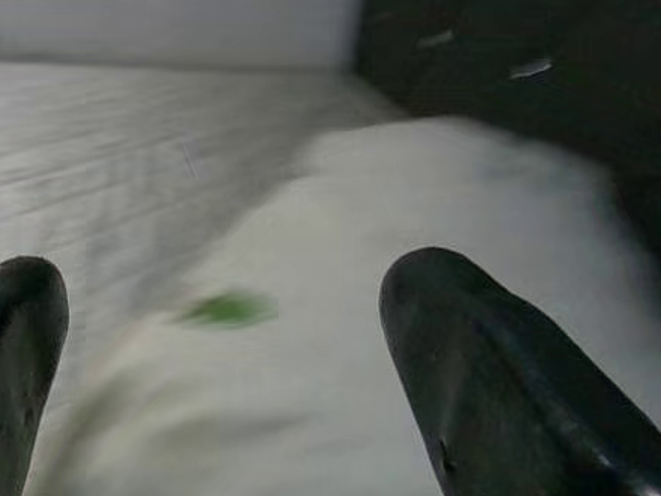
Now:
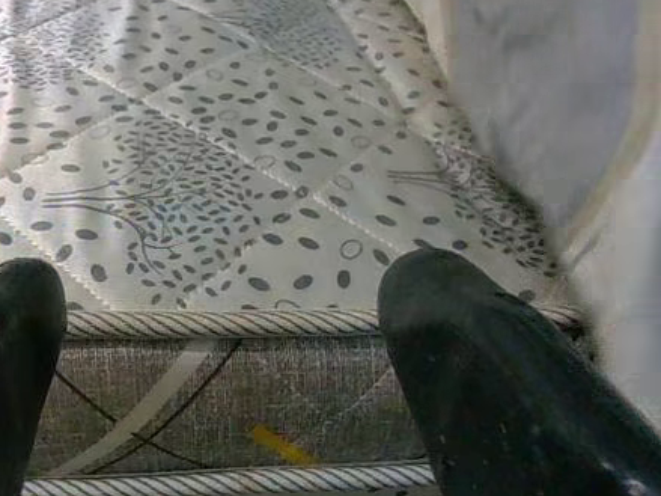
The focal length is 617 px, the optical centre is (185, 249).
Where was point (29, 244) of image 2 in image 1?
out of view
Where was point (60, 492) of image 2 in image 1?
out of view
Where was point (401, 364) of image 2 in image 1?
on the gripper
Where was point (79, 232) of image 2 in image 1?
out of view
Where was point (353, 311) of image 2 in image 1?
out of view
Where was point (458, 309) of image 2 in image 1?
on the gripper
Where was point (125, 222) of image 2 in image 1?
out of view
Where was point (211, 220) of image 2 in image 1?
out of view
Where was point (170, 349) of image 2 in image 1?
out of view
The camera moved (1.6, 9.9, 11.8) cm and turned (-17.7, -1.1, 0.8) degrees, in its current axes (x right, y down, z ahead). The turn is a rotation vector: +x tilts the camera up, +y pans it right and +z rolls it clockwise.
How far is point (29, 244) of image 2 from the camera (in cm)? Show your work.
In image 1: out of view, so can't triangulate
Depth: about 24.5 cm
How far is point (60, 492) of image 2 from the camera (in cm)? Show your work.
In image 1: out of view, so can't triangulate
Depth: about 23.8 cm
